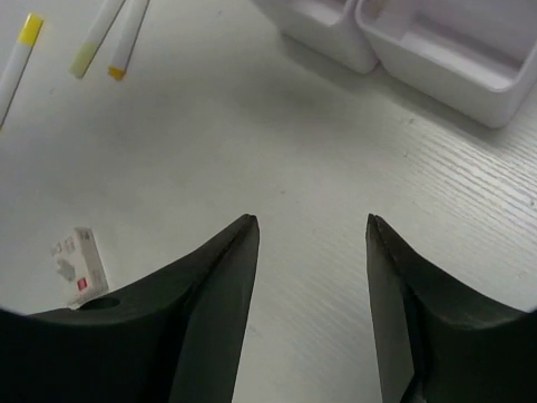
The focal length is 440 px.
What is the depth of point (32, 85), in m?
0.421
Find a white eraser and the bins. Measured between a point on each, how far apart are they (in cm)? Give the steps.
White eraser: at (77, 262), depth ≈ 34.4 cm
Bins: at (358, 9), depth ≈ 23.5 cm
Gap across the image ≈ 26.8 cm
Depth gap = 34.4 - 23.5 = 10.9 cm
Total distance = √(gap across the image² + depth gap²) = √(26.8² + 10.9²) = 28.9 cm
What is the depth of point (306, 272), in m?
0.296
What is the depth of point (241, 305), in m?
0.120
